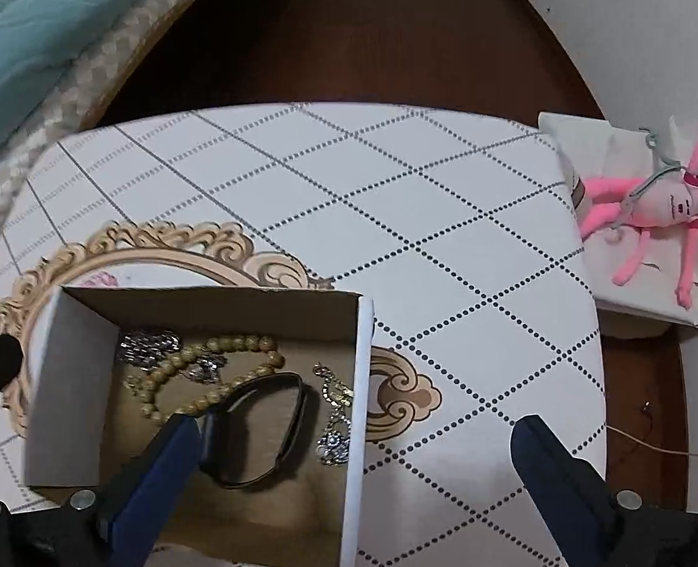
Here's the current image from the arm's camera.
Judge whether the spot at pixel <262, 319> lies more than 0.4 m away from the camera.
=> No.
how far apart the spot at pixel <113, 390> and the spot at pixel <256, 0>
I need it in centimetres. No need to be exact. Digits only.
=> 172
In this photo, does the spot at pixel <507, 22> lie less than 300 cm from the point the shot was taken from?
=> Yes.
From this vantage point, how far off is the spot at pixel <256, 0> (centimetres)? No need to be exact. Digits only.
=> 129
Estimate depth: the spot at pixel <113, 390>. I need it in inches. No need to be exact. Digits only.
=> 8
